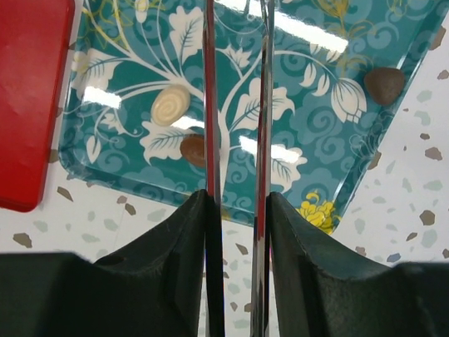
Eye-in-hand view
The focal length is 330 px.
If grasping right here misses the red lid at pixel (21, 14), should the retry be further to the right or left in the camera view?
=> left
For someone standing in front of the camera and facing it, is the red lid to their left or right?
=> right
